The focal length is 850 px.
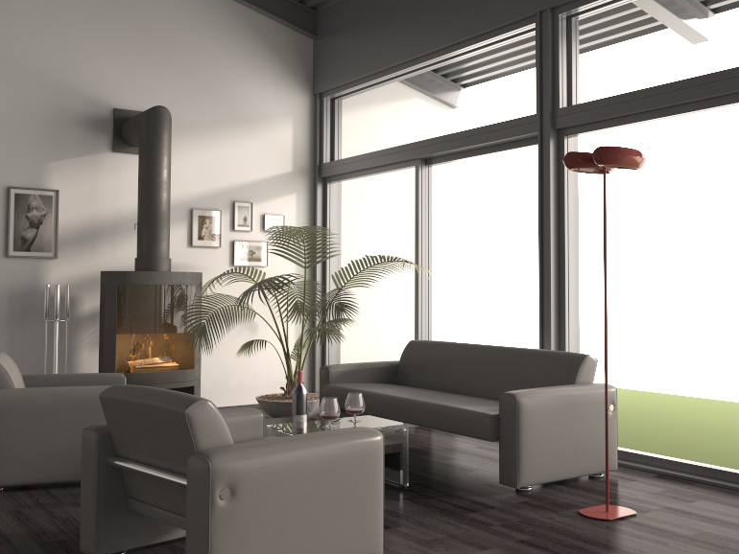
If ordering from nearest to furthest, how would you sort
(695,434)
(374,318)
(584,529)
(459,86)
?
(584,529), (695,434), (374,318), (459,86)

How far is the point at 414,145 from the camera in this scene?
7215mm

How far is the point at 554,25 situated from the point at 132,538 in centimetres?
431

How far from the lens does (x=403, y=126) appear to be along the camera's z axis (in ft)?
30.2

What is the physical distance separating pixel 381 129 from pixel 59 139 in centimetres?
333

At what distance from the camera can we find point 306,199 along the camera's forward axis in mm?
8528

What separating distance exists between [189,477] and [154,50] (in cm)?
563

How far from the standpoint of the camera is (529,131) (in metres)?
6.06

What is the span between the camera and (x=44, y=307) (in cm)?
678

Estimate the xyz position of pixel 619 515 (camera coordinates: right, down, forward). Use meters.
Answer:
(1.21, 1.15, 4.12)

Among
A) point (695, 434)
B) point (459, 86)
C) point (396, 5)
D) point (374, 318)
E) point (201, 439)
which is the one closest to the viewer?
point (201, 439)

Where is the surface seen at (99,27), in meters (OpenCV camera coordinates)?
(-2.35, -2.18, 7.39)

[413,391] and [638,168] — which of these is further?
[413,391]

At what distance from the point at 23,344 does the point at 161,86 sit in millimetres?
2553

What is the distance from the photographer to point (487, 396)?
563 cm

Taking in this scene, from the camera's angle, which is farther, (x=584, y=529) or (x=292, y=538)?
(x=584, y=529)

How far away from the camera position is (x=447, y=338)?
9.52 metres

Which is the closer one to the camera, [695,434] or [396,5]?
[695,434]

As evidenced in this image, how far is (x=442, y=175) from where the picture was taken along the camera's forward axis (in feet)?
31.2

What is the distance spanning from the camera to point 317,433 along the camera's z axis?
326 cm

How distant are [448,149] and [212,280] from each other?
261 cm

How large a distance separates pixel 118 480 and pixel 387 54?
503 cm

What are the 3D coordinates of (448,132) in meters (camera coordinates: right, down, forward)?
(0.90, -1.64, 9.57)
